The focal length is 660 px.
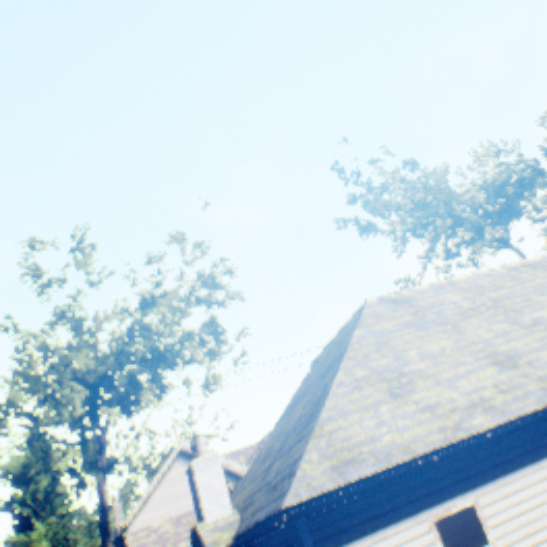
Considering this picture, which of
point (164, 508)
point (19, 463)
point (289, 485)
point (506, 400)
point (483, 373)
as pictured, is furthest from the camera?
point (164, 508)

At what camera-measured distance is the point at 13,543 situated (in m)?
44.3

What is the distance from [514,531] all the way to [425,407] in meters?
2.52

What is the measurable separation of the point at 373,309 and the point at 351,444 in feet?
20.7

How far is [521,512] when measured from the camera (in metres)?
12.2

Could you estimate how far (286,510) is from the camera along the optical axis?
11175 millimetres

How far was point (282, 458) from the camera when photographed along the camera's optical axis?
15.0 metres

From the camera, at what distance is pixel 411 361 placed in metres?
15.2

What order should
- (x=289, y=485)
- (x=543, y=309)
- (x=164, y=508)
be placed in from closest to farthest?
(x=289, y=485) < (x=543, y=309) < (x=164, y=508)

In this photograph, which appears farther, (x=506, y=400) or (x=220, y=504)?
(x=220, y=504)

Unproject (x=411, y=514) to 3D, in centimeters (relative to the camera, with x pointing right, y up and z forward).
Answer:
(238, -387, 1175)

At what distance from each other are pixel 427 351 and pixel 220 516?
5675mm

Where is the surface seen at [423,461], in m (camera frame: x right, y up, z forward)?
(2.60, -3.03, 11.68)

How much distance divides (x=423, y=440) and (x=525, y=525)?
7.24 feet

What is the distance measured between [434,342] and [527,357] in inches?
85.8

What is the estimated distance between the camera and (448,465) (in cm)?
1223

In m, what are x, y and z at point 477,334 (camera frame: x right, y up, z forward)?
(4.99, -1.38, 16.06)

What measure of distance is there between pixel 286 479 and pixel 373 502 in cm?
162

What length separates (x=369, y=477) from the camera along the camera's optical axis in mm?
11636

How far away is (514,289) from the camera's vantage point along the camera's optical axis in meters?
18.6

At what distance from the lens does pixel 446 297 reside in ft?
60.8

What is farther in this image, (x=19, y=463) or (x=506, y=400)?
(x=19, y=463)

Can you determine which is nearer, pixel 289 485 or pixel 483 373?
pixel 289 485
